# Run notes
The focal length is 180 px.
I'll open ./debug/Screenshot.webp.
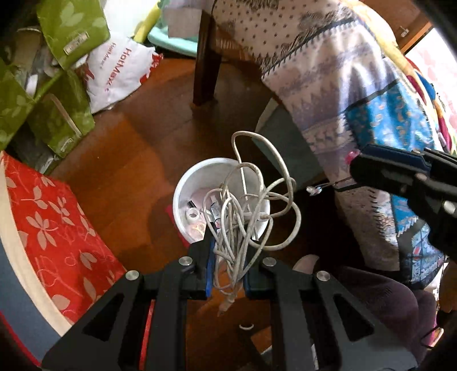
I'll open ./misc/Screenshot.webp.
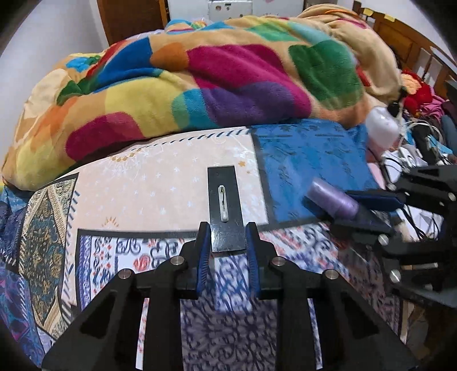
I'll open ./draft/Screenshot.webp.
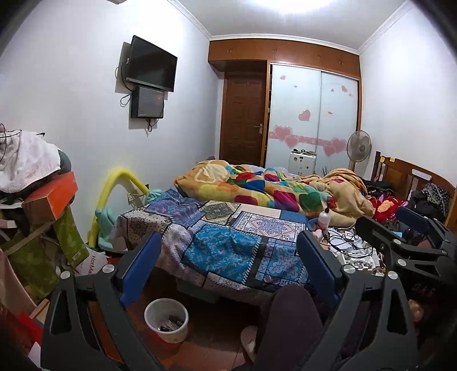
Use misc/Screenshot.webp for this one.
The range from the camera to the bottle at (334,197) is 12 centimetres.
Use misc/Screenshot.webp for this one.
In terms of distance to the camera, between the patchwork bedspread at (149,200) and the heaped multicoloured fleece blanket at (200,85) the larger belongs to the heaped multicoloured fleece blanket.
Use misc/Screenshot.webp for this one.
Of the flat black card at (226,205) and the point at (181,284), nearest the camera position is the point at (181,284).
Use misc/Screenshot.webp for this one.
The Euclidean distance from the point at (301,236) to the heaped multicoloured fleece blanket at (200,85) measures 22 centimetres.
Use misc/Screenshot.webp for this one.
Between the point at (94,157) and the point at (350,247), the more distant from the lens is the point at (94,157).
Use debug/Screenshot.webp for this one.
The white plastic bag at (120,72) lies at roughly 43 centimetres from the camera.
